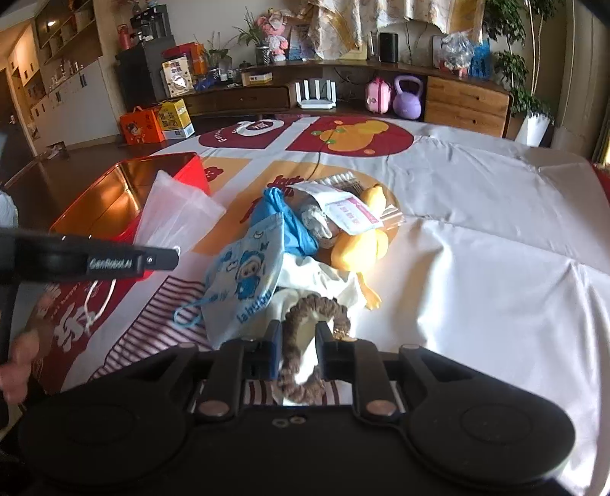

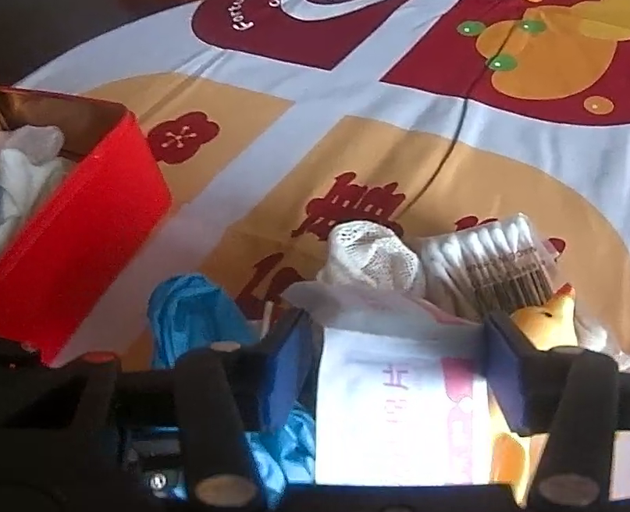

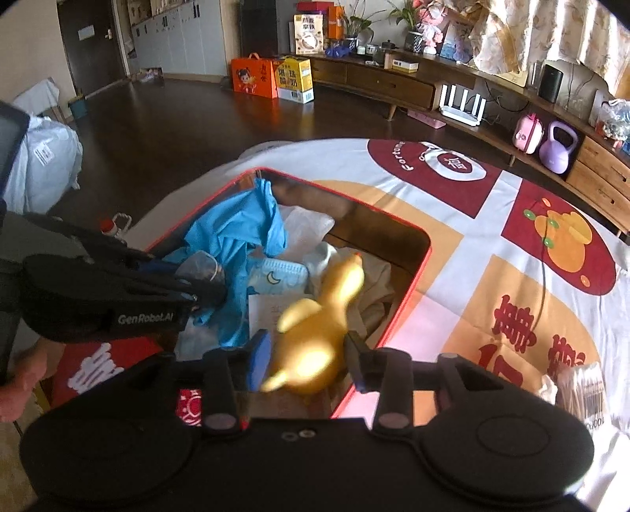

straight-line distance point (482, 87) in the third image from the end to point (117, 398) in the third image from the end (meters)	1.79
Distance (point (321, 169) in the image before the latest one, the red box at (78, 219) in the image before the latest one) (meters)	0.14
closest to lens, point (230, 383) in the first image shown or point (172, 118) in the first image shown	point (230, 383) in the first image shown
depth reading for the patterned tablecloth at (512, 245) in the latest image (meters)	0.29
